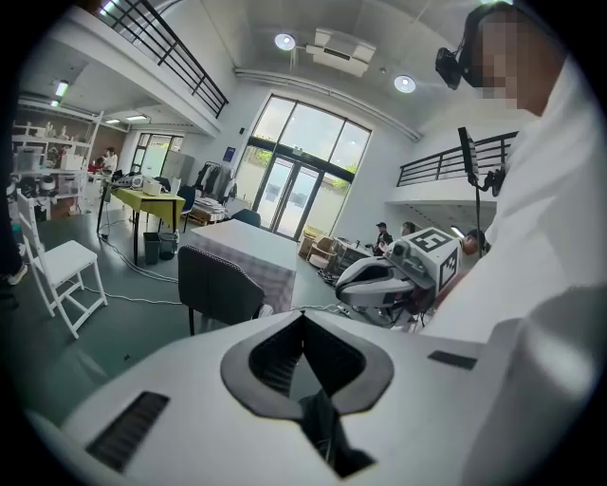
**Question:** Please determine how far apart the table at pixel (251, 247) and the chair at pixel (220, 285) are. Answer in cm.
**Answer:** 40

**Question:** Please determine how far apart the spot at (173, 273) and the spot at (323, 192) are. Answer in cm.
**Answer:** 401

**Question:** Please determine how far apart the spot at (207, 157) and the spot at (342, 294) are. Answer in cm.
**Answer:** 526

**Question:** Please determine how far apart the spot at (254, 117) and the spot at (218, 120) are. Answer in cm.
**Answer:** 122

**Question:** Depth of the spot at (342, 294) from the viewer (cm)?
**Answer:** 17

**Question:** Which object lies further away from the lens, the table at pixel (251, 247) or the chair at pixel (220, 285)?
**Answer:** table

